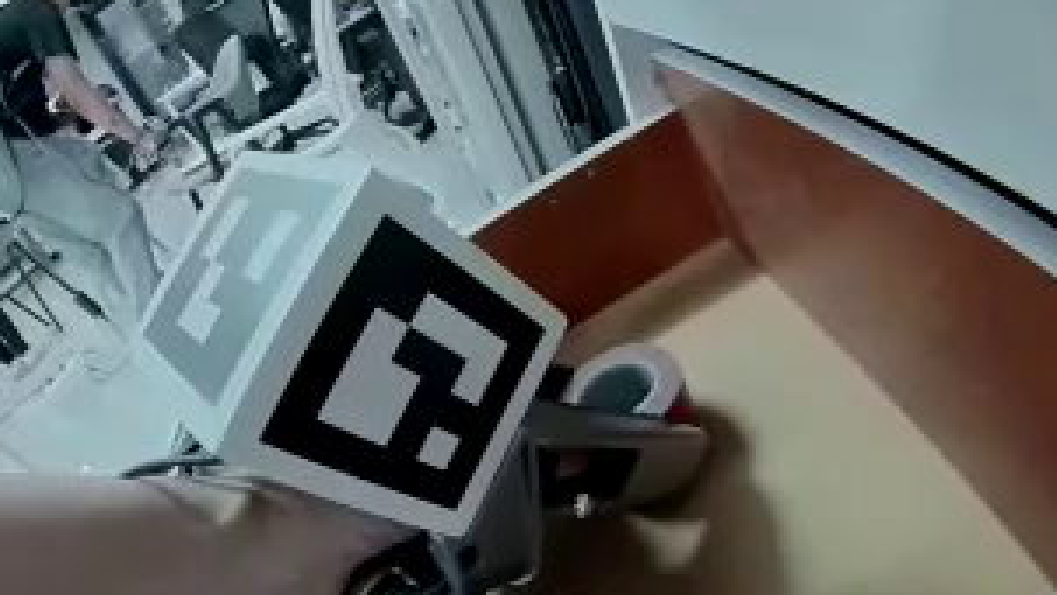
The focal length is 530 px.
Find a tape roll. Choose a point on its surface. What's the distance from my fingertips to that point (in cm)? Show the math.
Where the fingertips would meet: at (548, 590), depth ≈ 10.7 cm
Tape roll: at (631, 379), depth ≈ 25.5 cm
Forward = object depth - fingertip depth = 25.5 - 10.7 = 14.8 cm
Right of the fingertips ≈ 3.1 cm
Down from the fingertips ≈ -3.4 cm
Distance = √(forward² + right² + down²) = √(14.8² + 3.1² + (-3.4)²) = 15.5 cm
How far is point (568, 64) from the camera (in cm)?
47.5
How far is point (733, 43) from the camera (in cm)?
15.5
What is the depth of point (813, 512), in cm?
21.3
